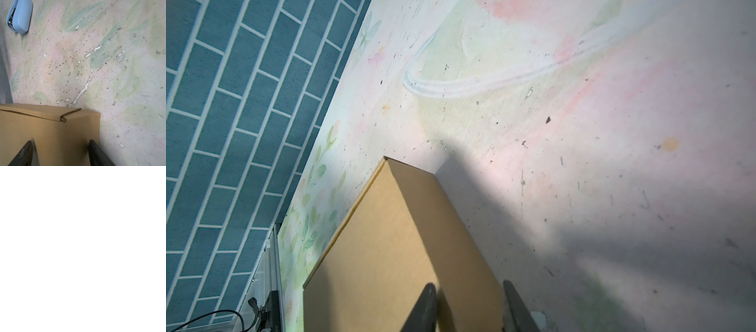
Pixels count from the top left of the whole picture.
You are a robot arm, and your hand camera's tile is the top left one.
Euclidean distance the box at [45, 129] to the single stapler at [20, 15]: 7.1 in
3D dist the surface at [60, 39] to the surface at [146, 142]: 6.0 in
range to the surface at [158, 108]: 3.9 in
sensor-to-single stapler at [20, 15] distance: 5.8 in
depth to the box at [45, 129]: 2.9 in
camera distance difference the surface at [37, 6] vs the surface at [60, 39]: 0.9 in
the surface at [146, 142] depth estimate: 3.9 in
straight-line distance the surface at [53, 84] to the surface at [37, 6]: 5.5 in
